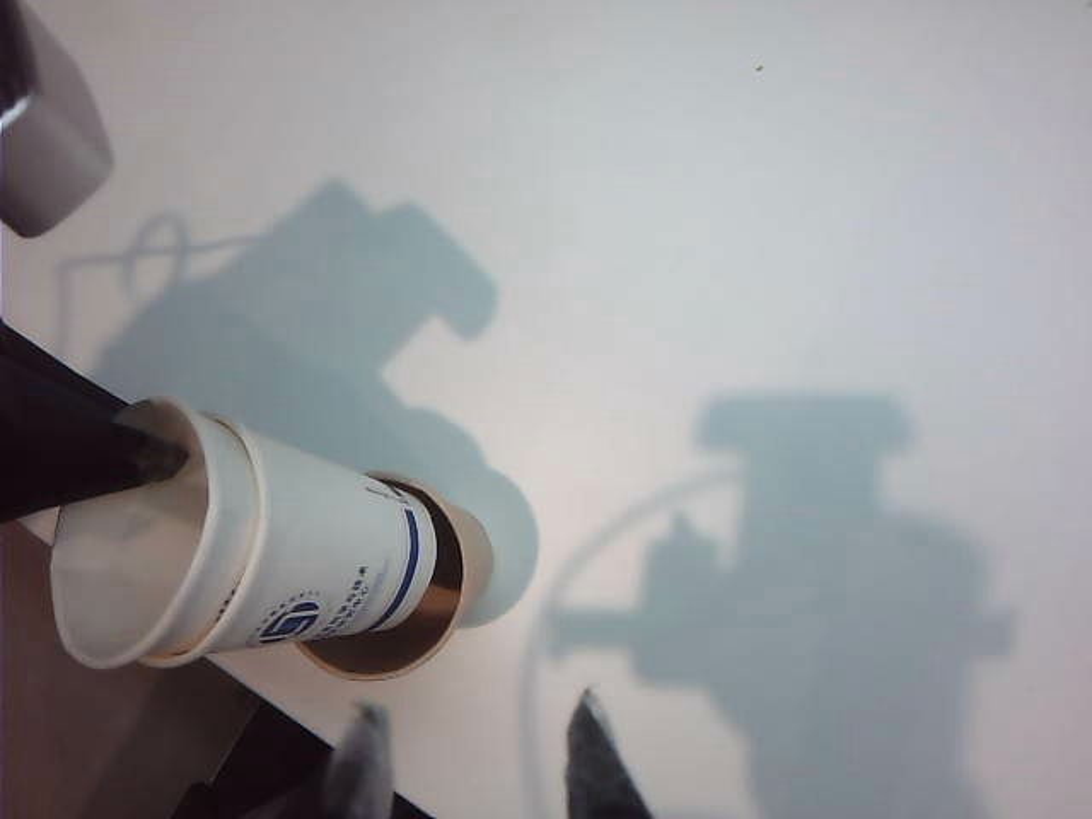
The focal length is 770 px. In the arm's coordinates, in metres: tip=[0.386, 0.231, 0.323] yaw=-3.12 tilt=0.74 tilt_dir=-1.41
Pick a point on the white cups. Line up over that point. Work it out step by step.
White cups: at (289, 546)
Spot straight below the gripper: (619, 592)
Error right in the image: about -0.079 m
Error up in the image: about 0.019 m
Image right, in the arm's axes = (cos(yaw), sin(yaw)) = (cos(-3.12), sin(-3.12)) = (-1.000, -0.022)
Image up, in the arm's axes = (-sin(yaw), cos(yaw)) = (0.022, -1.000)
Move = error right * image right + error up * image up = -0.079 * (-1.000, -0.022) + 0.019 * (0.022, -1.000) = (0.079, -0.017) m
New position = tip + move = (0.386, 0.231) + (0.079, -0.017) = (0.465, 0.214) m
Distance to move = sqrt(0.079^2 + (-0.017)^2) = 0.081 m
Already lined up (within 0.02 m)? 0.081 >= 0.02, so no
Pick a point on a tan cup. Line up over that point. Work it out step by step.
Tan cup: at (459, 551)
Spot straight below the gripper: (619, 592)
Error right in the image: about -0.055 m
Error up in the image: about 0.018 m
Image right, in the arm's axes = (cos(yaw), sin(yaw)) = (cos(-3.12), sin(-3.12)) = (-1.000, -0.022)
Image up, in the arm's axes = (-sin(yaw), cos(yaw)) = (0.022, -1.000)
Move = error right * image right + error up * image up = -0.055 * (-1.000, -0.022) + 0.018 * (0.022, -1.000) = (0.055, -0.017) m
New position = tip + move = (0.386, 0.231) + (0.055, -0.017) = (0.441, 0.214) m
Distance to move = sqrt(0.055^2 + (-0.017)^2) = 0.058 m
Already lined up (within 0.02 m)? 0.058 >= 0.02, so no
